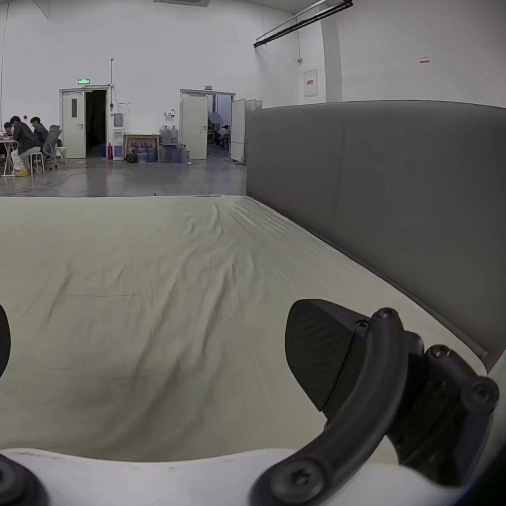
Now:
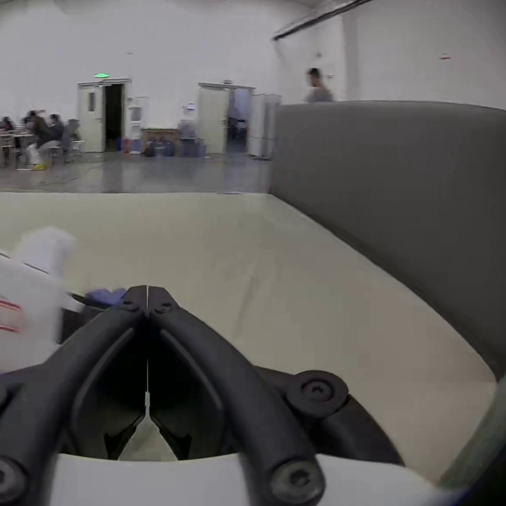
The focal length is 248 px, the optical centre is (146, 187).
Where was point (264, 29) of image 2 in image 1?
[245, 36]
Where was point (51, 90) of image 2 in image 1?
[33, 97]
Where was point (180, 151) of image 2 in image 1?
[162, 157]
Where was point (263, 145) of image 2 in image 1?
[244, 150]
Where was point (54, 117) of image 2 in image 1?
[36, 123]
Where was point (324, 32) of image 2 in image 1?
[304, 37]
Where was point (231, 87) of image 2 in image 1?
[212, 92]
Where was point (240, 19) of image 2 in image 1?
[222, 26]
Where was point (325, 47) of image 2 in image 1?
[305, 52]
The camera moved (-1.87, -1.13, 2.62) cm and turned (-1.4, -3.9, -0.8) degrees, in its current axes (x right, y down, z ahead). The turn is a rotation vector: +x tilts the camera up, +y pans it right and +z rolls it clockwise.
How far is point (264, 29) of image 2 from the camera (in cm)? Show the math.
Match in image 1: (245, 36)
Lens distortion: too large to triangulate
Depth by eye ≈ 630.8 cm
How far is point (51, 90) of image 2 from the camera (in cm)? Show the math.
Match in image 1: (33, 97)
Lens distortion: too large to triangulate
Depth by eye ≈ 683.9 cm
